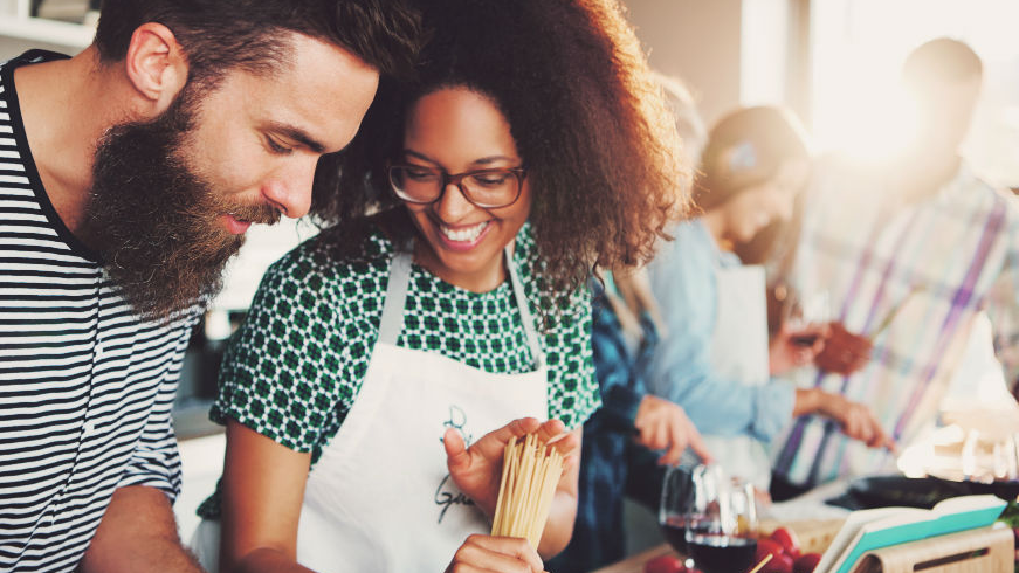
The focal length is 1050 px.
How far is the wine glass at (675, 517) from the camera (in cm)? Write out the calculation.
Endpoints: (683, 467), (683, 567)
True size ≈ 12.8 cm
Size in pixels = 567 - 467 = 100 px
Distance = focal length · true size / size in pixels = 1050 · 12.8 / 100 = 134.4 cm
